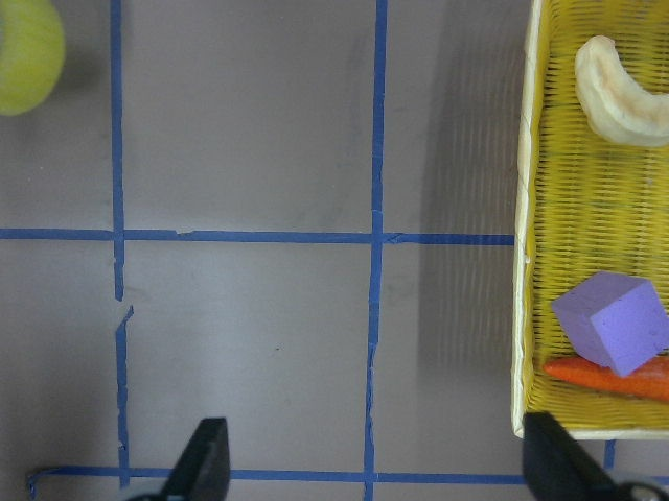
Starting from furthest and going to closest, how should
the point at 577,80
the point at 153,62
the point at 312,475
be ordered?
the point at 312,475 > the point at 153,62 > the point at 577,80

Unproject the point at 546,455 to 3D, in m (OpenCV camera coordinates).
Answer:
(0.056, 0.054, 0.129)

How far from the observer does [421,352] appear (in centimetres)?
47.2

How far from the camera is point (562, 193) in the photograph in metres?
0.448

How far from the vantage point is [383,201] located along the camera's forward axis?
1.501ft

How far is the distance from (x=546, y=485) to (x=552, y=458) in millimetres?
10

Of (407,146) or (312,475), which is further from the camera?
(312,475)

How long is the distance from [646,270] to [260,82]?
400 millimetres

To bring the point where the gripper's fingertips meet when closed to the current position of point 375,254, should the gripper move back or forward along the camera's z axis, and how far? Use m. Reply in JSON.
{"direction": "forward", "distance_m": 0.302}

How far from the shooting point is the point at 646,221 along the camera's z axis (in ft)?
1.475

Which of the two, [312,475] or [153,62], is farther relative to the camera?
[312,475]

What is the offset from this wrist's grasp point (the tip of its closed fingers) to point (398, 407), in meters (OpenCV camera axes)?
(0.050, 0.095, 0.318)

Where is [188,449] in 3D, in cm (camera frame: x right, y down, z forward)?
(-3.8, 5.1, 12.5)

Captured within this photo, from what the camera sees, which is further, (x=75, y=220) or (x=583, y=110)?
(x=75, y=220)

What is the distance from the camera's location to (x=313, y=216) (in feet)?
1.508

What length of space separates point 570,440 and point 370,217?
34.4 centimetres

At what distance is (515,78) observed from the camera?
0.445 metres

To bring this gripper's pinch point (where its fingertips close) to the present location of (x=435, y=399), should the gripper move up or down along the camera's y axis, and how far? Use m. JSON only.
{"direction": "down", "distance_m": 0.087}

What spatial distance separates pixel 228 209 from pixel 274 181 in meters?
0.051

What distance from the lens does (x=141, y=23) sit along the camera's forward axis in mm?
442

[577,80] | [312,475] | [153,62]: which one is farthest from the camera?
[312,475]

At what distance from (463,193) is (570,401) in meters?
0.211

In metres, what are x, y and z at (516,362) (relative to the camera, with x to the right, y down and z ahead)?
(0.147, 0.090, 0.394)

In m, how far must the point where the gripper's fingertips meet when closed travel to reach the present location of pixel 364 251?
0.308

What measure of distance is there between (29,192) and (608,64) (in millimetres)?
532

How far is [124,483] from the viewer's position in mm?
490

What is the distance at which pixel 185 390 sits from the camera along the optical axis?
0.479 metres
